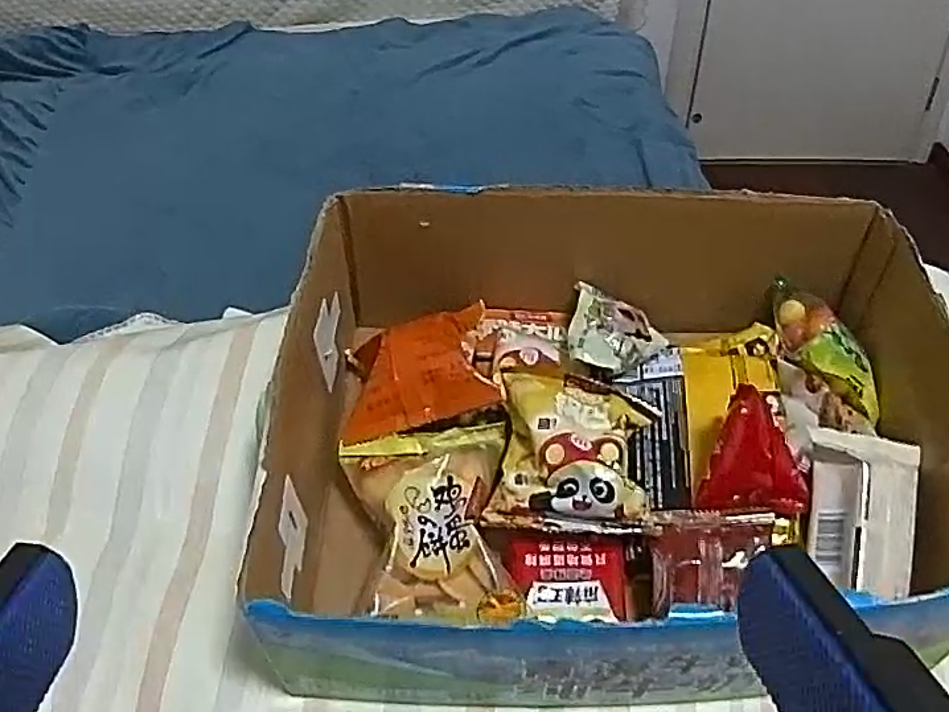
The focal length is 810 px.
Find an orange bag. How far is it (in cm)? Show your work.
Location: (419, 374)
Edge pixels: (398, 322), (426, 429)
Span in pixels = sqrt((426 - 398)**2 + (429 - 322)**2) = 111 px
Physical span ~ 6.0 cm
Distance = focal length * physical span / span in pixels = 810 * 6.0 / 111 = 43.8 cm
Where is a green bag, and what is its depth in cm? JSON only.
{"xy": [829, 341], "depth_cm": 40.3}
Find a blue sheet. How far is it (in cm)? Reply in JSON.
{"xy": [267, 156], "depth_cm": 126.5}
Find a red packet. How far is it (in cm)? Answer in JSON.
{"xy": [752, 466], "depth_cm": 35.4}
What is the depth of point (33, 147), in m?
1.309
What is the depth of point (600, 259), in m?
0.465
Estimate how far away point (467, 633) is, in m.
0.275
